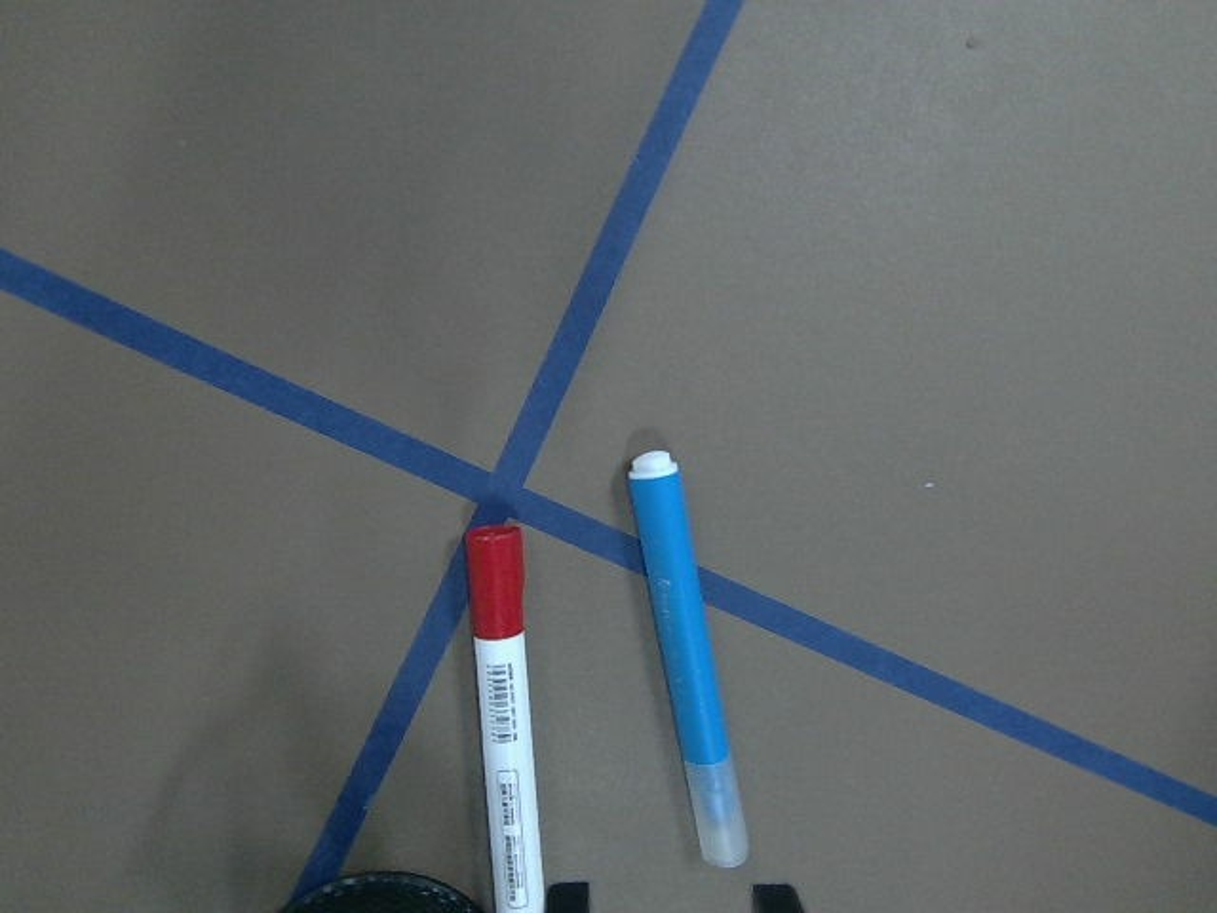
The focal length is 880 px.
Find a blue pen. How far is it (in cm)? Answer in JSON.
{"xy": [656, 493], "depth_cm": 25.9}
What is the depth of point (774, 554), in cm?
28.1
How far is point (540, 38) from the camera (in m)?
0.250
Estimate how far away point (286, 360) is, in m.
0.250
